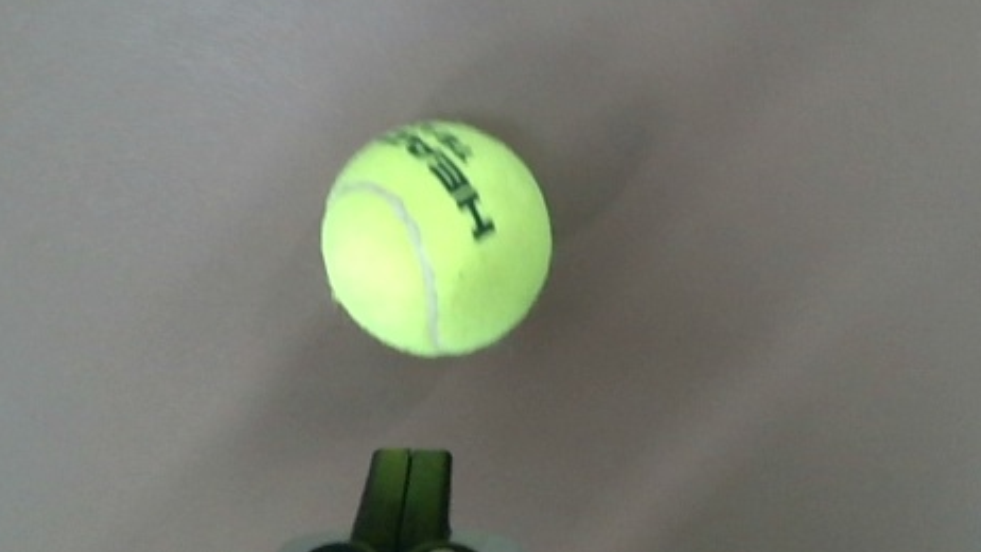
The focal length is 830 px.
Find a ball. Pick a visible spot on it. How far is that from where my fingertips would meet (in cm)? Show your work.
Where the fingertips would meet: at (409, 496), depth ≈ 16.4 cm
Ball: at (438, 234), depth ≈ 21.1 cm
Forward = object depth − fingertip depth = 21.1 − 16.4 = 4.7 cm
Right of the fingertips ≈ 0.5 cm
Down from the fingertips ≈ -5.0 cm
Distance = √(forward² + right² + down²) = √(4.7² + 0.5² + (-5.0)²) = 6.9 cm
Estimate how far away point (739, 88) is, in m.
0.265
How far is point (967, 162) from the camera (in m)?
0.275
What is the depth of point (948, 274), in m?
0.281
